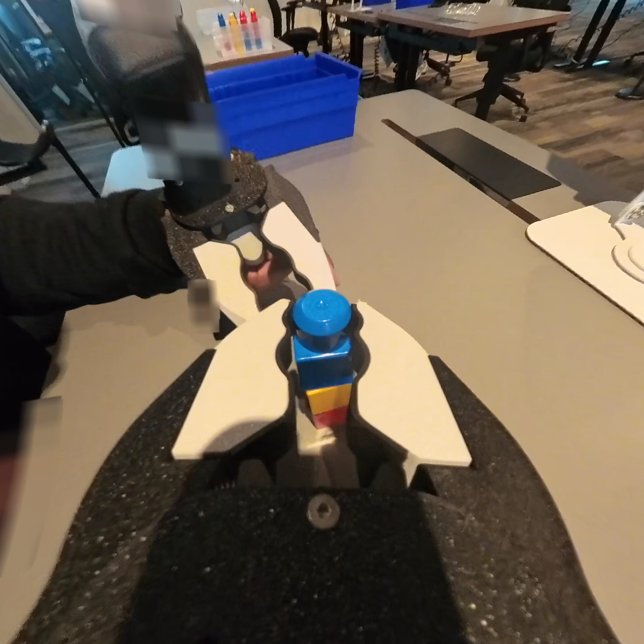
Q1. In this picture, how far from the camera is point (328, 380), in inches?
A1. 5.7 in

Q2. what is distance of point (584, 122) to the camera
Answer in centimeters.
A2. 233.1 cm

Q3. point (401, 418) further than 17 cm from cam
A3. no

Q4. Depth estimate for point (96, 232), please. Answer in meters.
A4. 0.276 m

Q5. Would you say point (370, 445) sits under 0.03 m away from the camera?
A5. no

